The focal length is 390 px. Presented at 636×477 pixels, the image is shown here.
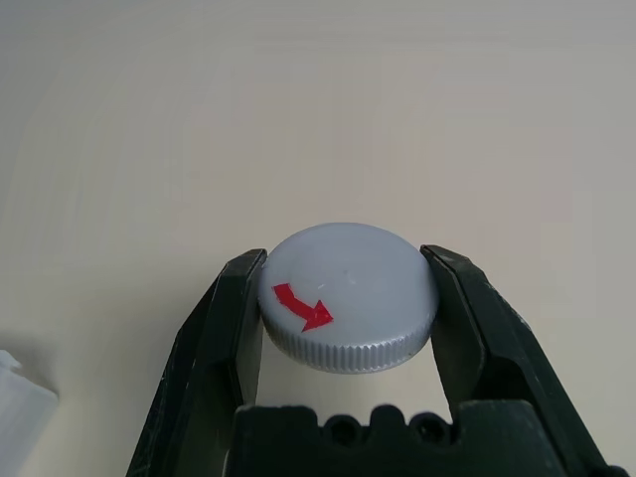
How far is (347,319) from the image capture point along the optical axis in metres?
0.096

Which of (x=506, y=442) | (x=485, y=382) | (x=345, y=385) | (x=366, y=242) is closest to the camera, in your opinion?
(x=506, y=442)

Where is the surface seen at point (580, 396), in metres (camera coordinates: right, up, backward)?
(0.121, -0.072, -0.173)

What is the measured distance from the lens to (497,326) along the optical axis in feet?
0.276

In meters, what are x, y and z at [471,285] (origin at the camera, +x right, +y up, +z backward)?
(0.040, -0.012, -0.097)

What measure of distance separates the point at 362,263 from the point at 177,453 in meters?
0.065

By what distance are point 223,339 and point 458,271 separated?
0.201ft

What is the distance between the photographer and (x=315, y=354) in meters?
0.095

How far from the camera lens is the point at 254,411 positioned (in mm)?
63

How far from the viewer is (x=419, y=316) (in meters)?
0.099

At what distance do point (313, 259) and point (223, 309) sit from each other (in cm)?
3.1

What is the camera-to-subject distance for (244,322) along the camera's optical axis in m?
0.091

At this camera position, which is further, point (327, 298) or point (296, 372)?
point (296, 372)

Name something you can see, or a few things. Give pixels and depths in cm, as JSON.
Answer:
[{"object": "round grey screw cap", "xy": [348, 295], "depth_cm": 10.1}]

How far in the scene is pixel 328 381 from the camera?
0.621ft

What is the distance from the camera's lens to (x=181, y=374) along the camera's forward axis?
0.253 feet

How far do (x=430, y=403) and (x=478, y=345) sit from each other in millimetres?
112
